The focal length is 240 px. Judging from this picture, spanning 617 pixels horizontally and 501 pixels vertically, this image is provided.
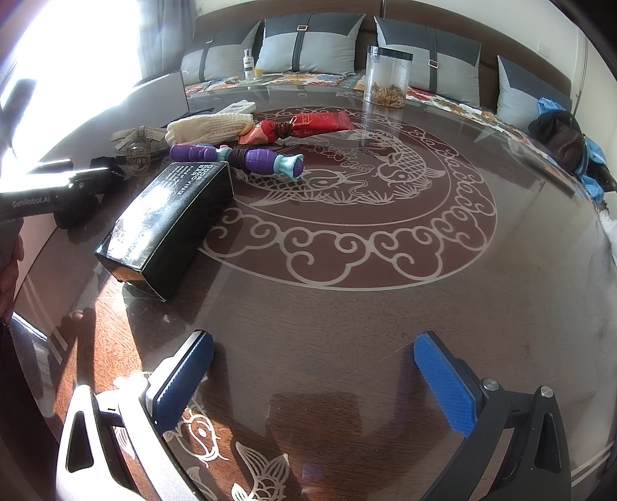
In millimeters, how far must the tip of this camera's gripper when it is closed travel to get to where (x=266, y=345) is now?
30

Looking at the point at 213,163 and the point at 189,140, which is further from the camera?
the point at 189,140

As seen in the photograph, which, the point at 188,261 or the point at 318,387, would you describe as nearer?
the point at 318,387

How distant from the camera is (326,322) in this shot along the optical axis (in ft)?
0.392

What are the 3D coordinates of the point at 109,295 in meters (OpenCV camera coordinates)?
(-0.148, 0.022, 0.125)

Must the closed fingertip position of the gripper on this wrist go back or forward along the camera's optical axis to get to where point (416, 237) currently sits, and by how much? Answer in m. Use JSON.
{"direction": "forward", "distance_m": 0.025}

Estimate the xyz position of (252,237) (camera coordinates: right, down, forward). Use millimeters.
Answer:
(-40, -18, 154)

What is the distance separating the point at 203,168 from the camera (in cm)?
14.9

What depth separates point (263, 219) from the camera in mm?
164

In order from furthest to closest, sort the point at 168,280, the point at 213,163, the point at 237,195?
the point at 237,195
the point at 213,163
the point at 168,280

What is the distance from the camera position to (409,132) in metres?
0.271

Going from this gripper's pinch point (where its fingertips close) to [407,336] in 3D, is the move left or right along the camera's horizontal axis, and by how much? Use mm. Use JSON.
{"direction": "right", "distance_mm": 49}

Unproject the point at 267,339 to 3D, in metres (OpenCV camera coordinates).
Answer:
(-0.023, 0.038, 0.114)

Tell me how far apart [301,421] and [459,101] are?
131.2cm

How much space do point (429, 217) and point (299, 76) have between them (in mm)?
1073

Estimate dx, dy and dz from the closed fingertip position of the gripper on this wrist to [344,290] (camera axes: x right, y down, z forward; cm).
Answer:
(1.7, -2.2, 0.1)

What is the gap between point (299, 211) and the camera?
0.168 meters

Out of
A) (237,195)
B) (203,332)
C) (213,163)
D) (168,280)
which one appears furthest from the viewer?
(237,195)

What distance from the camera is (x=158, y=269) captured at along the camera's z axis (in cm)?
10.9

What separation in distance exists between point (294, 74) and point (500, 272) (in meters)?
1.203

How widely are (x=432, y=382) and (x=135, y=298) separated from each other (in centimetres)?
17.6

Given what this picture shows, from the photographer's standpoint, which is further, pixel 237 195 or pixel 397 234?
pixel 237 195

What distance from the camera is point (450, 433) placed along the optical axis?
0.081 m

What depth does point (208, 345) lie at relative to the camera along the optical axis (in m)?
0.101

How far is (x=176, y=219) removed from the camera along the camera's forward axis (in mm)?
118

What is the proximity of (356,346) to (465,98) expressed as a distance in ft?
4.206

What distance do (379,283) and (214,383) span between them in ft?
0.342
